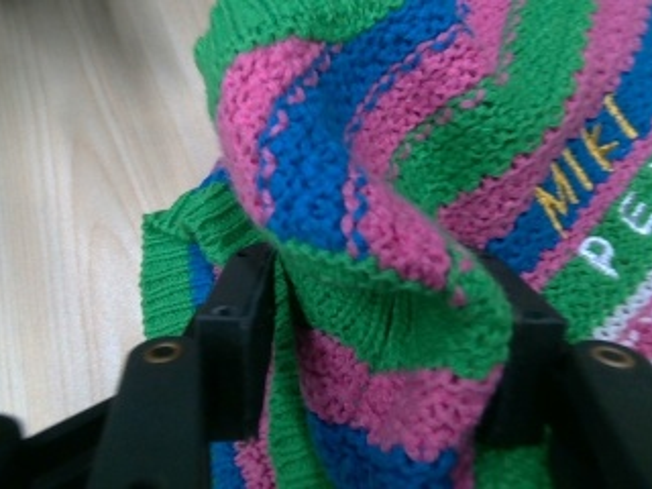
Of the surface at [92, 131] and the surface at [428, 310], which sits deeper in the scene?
The surface at [92, 131].
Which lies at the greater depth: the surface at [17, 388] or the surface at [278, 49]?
The surface at [17, 388].
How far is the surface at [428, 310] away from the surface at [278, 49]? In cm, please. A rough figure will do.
5 cm.
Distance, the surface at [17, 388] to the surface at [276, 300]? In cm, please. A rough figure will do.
10 cm.
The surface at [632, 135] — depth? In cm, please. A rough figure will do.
9 cm.
